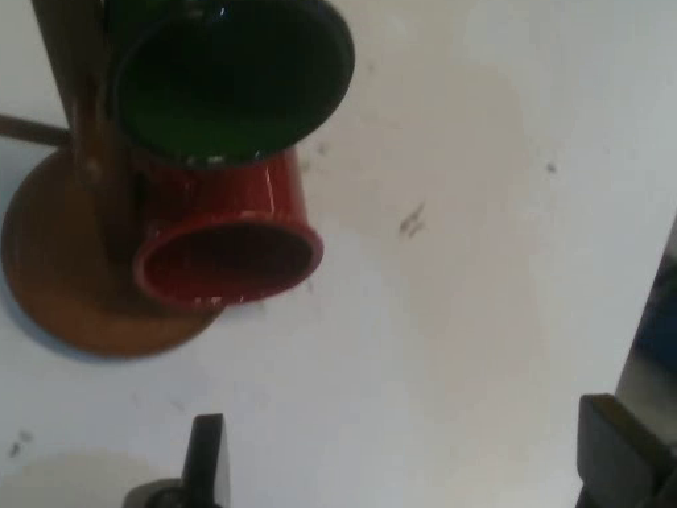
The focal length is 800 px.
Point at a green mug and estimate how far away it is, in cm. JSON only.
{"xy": [230, 69], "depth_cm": 31.4}
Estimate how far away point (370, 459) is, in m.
0.469
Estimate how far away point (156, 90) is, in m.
0.302
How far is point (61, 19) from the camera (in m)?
0.273
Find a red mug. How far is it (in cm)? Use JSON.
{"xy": [230, 238], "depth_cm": 45.6}
